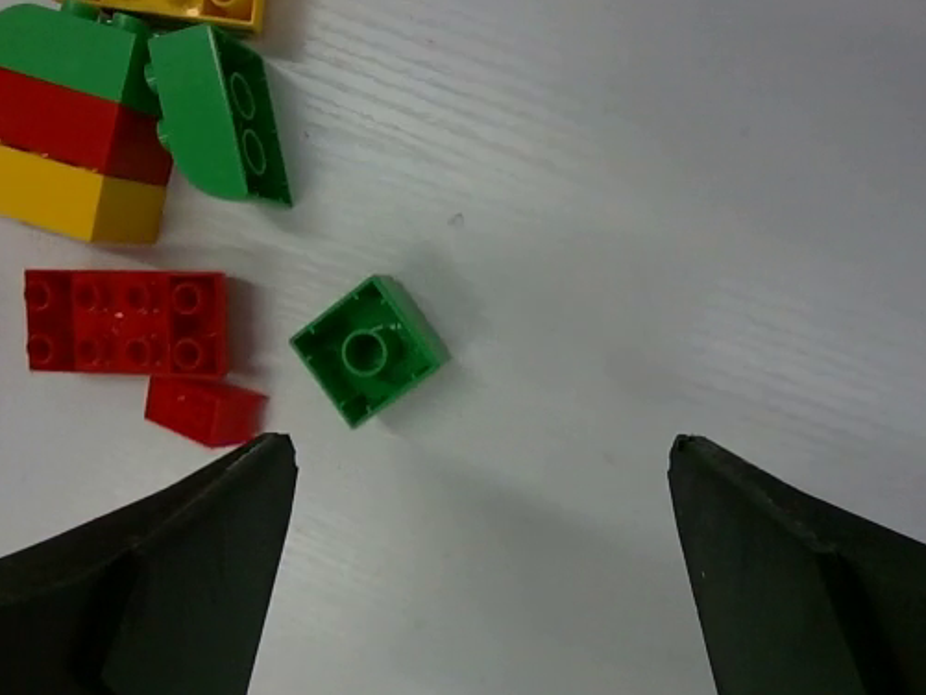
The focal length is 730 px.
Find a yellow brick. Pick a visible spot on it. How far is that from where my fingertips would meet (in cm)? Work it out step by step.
Where the fingertips would meet: pixel (477, 450), depth: about 14.9 cm
Yellow brick: pixel (91, 207), depth: about 19.7 cm
Forward = object depth - fingertip depth = 19.7 - 14.9 = 4.8 cm
Right of the fingertips: about -10.5 cm
Down from the fingertips: about -5.9 cm
Distance = sqrt(forward^2 + right^2 + down^2) = sqrt(4.8^2 + (-10.5)^2 + (-5.9)^2) = 13.0 cm
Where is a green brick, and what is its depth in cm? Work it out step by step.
Pixel: (370, 346)
Opposite edges: (336, 301), (402, 393)
Apparent span = sqrt((402 - 336)^2 + (393 - 301)^2) = 113 px
True span: about 3.1 cm
Depth = focal length * true span / apparent span = 730 * 3.1 / 113 = 20.0 cm
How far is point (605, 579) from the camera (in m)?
0.221
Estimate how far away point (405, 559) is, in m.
0.228
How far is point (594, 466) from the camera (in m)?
0.217
